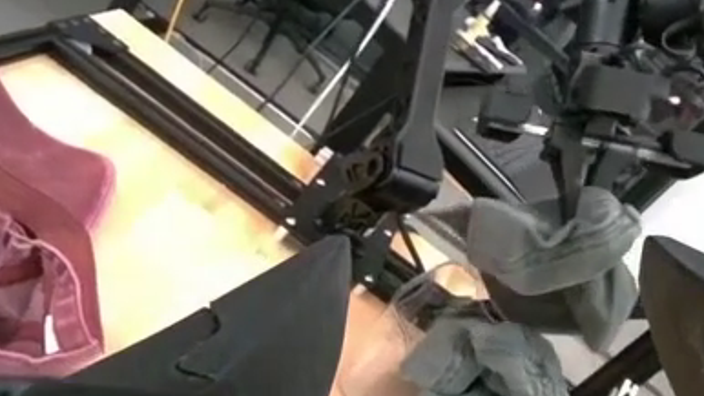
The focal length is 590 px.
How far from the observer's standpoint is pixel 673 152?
434mm

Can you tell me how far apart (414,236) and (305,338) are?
2.469 ft

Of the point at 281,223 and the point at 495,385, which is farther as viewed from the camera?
the point at 281,223

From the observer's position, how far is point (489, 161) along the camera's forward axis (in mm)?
995

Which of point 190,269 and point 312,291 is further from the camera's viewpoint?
point 190,269

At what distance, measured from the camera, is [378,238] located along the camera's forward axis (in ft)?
2.37

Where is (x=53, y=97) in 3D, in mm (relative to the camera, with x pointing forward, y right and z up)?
(632, -293, 101)

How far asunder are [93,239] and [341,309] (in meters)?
0.48

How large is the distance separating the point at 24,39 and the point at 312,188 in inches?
13.13

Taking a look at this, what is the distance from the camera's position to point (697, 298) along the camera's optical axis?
3.22 inches

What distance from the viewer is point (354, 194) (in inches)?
25.83

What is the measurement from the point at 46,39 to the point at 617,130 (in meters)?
0.59

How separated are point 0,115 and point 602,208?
1.651 feet

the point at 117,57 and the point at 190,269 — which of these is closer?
the point at 190,269

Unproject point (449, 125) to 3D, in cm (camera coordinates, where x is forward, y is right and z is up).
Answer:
(101.6, 17.1, 12.7)

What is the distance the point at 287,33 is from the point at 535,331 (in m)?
2.83

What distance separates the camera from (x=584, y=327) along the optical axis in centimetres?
45.9

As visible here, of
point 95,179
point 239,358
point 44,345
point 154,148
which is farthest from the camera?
point 154,148

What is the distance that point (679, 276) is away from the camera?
87mm

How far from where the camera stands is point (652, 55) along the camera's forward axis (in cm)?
45.2

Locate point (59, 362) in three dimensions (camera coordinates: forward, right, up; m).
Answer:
(0.391, -0.173, -0.098)

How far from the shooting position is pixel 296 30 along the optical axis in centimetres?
306.8

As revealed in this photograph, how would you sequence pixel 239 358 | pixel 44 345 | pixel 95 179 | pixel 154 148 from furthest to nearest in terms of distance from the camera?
pixel 154 148, pixel 95 179, pixel 44 345, pixel 239 358
